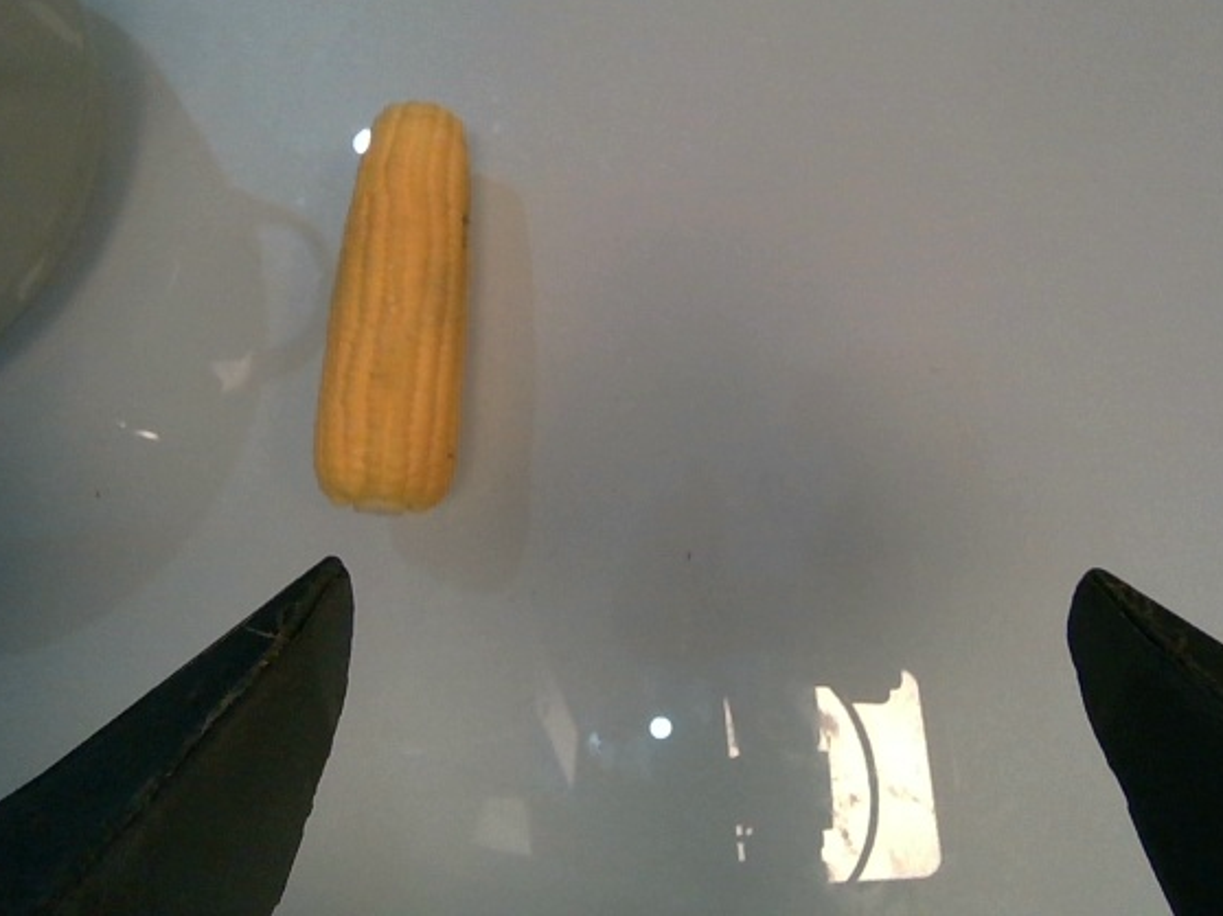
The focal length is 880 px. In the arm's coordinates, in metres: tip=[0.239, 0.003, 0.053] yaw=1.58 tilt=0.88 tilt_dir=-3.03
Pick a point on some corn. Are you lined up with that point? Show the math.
Corn: at (395, 307)
Going straight down, the gripper lands at: (732, 677)
Offset right in the picture ≈ -0.114 m
Offset up in the picture ≈ 0.120 m
Picture right, in the arm's axes = (cos(yaw), sin(yaw)) = (cos(1.58), sin(1.58)) = (-0.009, 1.000)
Picture up, in the arm's axes = (-sin(yaw), cos(yaw)) = (-1.000, -0.009)
Move = offset right × picture right + offset up × picture up = -0.114 × (-0.009, 1.000) + 0.120 × (-1.000, -0.009) = (-0.119, -0.115) m
Target = tip + move = (0.239, 0.003) + (-0.119, -0.115) = (0.120, -0.112) m
Distance to move = √((-0.119)² + (-0.115)²) = 0.165 m
Lined up (within 0.02 m)? 0.165 ≥ 0.02, so no
